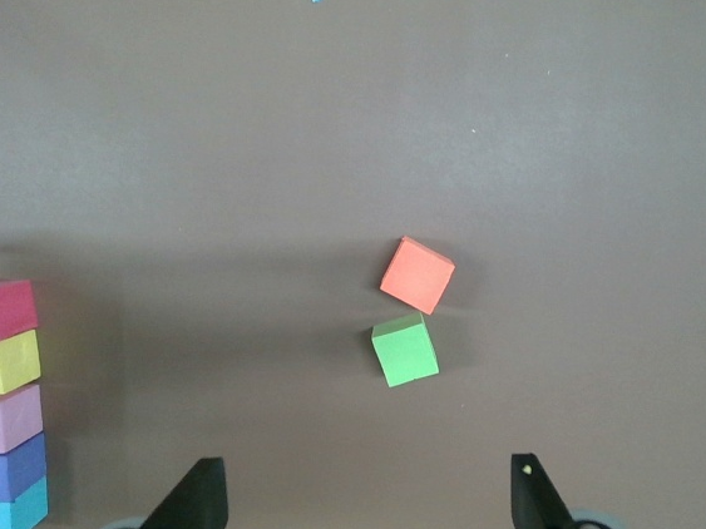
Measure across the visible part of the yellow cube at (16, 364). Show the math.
Actual size ≈ 6.2 cm
Opposite edges: (13, 336), (20, 387)
Size in the image = √((20 - 13)² + (387 - 336)²) = 51 px
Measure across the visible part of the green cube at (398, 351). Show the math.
Actual size ≈ 5.9 cm
Opposite edges: (379, 358), (430, 341)
Size in the image = √((430 - 379)² + (358 - 341)²) = 54 px
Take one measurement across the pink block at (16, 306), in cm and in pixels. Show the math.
Actual size ≈ 6.2 cm
Opposite edges: (15, 281), (18, 334)
Size in the image = √((18 - 15)² + (334 - 281)²) = 53 px
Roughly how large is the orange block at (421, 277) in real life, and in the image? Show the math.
Actual size ≈ 6.2 cm
Opposite edges: (391, 262), (444, 289)
Size in the image = √((444 - 391)² + (289 - 262)²) = 59 px
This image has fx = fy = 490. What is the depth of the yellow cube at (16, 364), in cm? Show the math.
Distance = focal length · actual size / size in the image = 490 · 6.2 / 51 = 59.6 cm
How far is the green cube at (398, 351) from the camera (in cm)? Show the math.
Distance = focal length · actual size / size in the image = 490 · 5.9 / 54 = 53.5 cm
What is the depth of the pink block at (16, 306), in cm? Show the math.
Distance = focal length · actual size / size in the image = 490 · 6.2 / 53 = 57.3 cm
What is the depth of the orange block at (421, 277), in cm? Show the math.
Distance = focal length · actual size / size in the image = 490 · 6.2 / 59 = 51.5 cm
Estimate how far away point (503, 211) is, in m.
0.557
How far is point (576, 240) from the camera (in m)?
0.561
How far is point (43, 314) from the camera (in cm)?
59.2
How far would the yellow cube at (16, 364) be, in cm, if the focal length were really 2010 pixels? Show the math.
Distance = focal length · actual size / size in the image = 2010 · 6.2 / 51 = 244.4 cm
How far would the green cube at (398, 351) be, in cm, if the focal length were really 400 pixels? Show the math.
Distance = focal length · actual size / size in the image = 400 · 5.9 / 54 = 43.7 cm
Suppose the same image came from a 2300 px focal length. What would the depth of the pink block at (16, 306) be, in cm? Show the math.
Distance = focal length · actual size / size in the image = 2300 · 6.2 / 53 = 269.1 cm
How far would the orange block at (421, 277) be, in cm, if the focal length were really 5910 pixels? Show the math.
Distance = focal length · actual size / size in the image = 5910 · 6.2 / 59 = 621.1 cm
